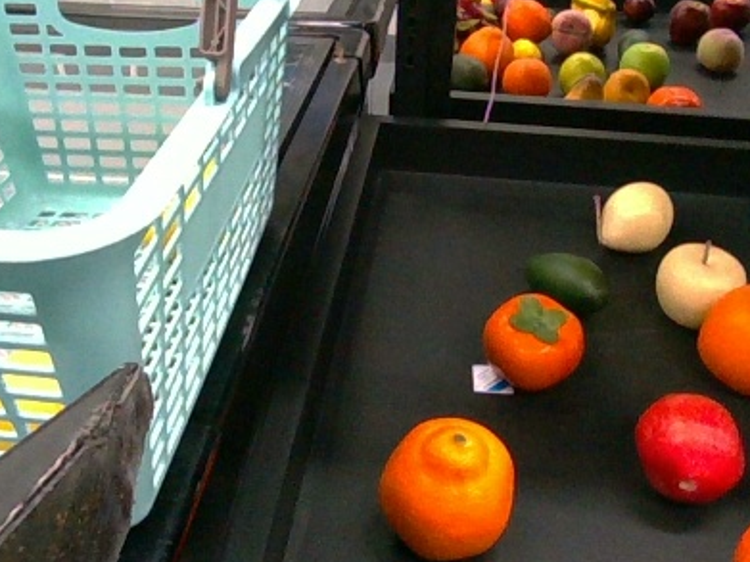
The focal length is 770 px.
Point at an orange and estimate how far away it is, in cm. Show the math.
Position in the image: (445, 488)
Endpoints: (446, 419), (446, 561)
Span in pixels = 561 - 419 = 142 px
Physical span ≈ 9.0 cm
Distance from the camera = focal length · physical span / span in pixels = 770 · 9.0 / 142 = 48.8 cm
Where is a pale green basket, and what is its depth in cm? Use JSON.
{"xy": [6, 208], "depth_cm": 59.5}
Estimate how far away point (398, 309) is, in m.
0.750
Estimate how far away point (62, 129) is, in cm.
59.3
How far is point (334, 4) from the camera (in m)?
1.228
